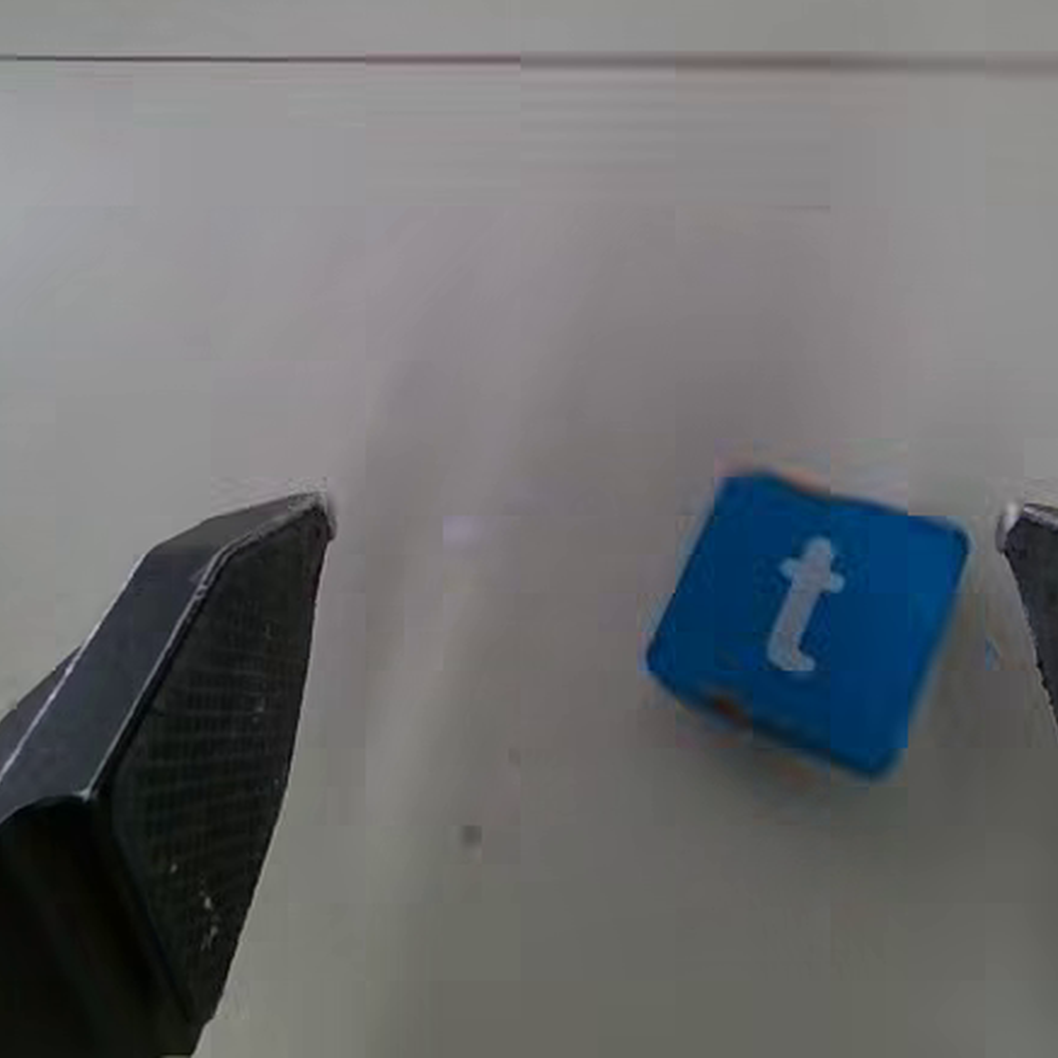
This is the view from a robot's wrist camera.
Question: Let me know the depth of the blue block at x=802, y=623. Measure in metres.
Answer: about 0.110 metres

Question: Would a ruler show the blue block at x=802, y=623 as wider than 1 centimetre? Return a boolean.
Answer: true

